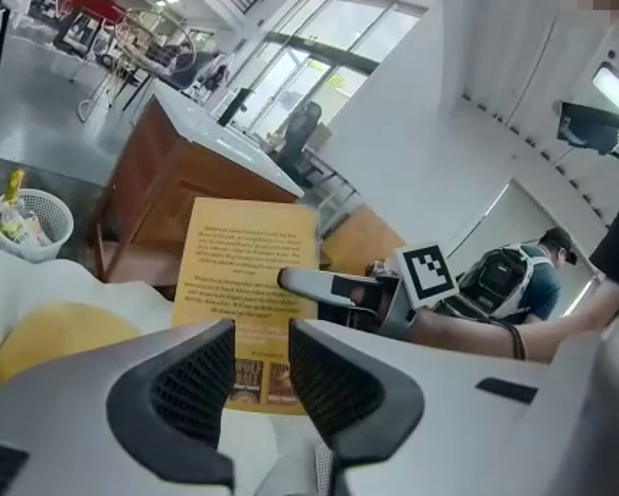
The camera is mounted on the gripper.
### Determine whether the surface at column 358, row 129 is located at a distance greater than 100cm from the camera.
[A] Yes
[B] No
A

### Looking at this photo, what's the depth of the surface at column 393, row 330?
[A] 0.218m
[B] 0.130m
A

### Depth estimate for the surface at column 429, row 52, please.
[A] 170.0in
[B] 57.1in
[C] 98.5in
C

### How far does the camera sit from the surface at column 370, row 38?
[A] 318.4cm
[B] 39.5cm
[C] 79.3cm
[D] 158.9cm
A

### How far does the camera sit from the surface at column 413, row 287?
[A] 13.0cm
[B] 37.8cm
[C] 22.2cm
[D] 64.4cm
C

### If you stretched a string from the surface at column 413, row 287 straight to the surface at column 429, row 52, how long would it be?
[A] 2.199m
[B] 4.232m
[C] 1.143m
B

